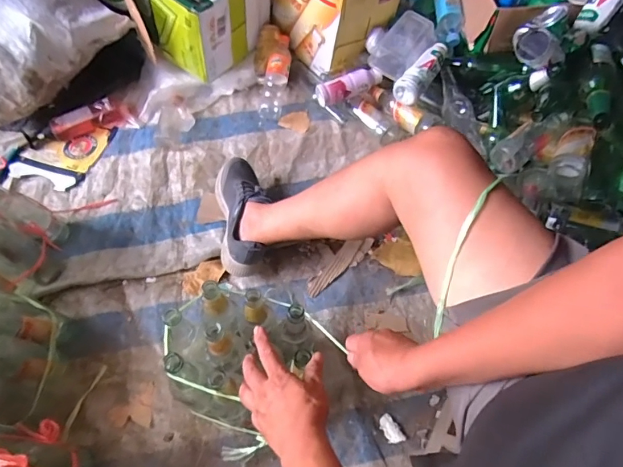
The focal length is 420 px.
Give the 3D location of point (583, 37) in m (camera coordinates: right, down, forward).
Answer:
(0.561, -0.404, 0.870)

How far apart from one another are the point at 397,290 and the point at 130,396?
22.57 inches

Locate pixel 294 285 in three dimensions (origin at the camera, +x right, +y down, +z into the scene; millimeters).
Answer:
(-38, 113, 929)

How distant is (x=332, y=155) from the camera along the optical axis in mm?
1085

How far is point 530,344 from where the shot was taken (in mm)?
377

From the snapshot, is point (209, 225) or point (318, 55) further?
point (318, 55)

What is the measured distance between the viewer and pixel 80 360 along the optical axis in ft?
2.767

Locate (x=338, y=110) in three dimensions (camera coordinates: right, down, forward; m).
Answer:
(0.071, -0.321, 1.108)

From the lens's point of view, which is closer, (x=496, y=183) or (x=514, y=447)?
(x=514, y=447)

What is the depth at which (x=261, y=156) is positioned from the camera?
108.1cm

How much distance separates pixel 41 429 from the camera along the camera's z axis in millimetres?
697

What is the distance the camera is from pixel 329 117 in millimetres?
1139

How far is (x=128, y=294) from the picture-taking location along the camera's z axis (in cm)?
91.7

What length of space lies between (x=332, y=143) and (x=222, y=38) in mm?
384

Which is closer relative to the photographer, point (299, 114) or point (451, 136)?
point (451, 136)

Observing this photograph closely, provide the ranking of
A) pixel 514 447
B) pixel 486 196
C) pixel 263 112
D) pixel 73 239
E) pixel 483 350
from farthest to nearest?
pixel 263 112
pixel 73 239
pixel 486 196
pixel 483 350
pixel 514 447

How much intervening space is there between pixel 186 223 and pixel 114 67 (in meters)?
0.551

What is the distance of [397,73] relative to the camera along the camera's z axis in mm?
1041

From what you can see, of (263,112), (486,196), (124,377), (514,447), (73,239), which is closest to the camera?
(514,447)

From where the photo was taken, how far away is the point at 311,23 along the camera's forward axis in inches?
42.29

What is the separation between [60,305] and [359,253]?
0.652 meters

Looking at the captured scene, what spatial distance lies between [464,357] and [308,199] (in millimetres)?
386

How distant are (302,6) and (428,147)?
72.3 centimetres
